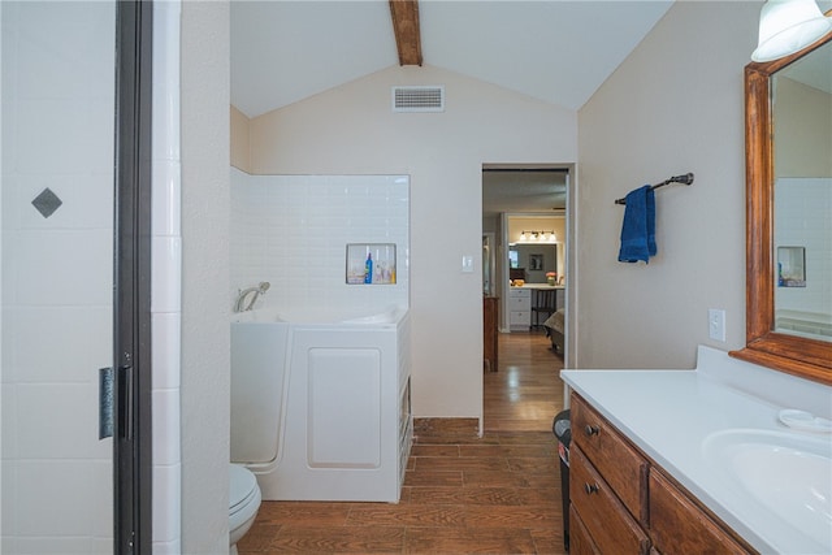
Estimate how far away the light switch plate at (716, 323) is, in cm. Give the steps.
Edge pixels: (717, 309), (717, 341)
True span ≈ 11.4 cm
Apparent span = 341 - 309 = 32 px
Focal length ≈ 390 px
Distance = focal length × true span / apparent span = 390 × 11.4 / 32 = 138.9 cm
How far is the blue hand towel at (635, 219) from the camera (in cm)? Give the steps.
Edge pixels: (645, 184), (645, 263)
True span ≈ 34.7 cm
Apparent span = 263 - 184 = 79 px
Distance = focal length × true span / apparent span = 390 × 34.7 / 79 = 171.3 cm
